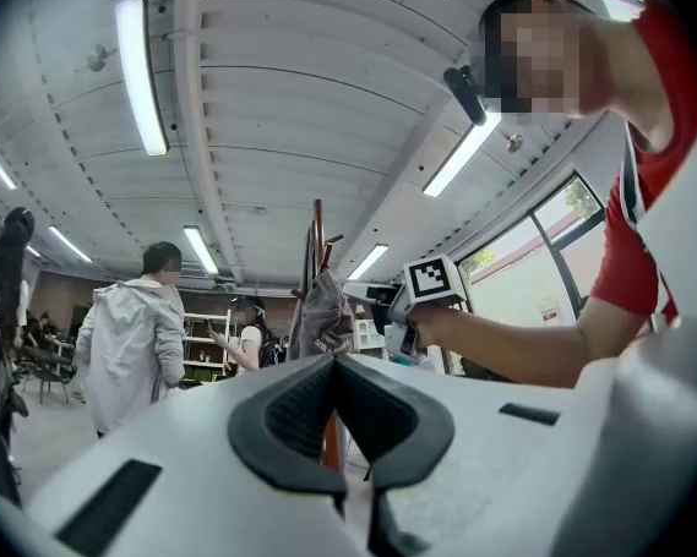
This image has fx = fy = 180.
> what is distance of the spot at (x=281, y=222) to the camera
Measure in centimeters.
233.3 centimeters
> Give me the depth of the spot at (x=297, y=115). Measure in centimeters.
113.8 centimeters
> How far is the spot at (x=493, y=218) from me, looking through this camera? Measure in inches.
96.6 inches
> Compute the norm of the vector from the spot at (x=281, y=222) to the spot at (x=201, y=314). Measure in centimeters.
288.5 centimeters
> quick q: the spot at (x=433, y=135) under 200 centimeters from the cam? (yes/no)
yes
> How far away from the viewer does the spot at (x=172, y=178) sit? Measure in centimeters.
132.7 centimeters
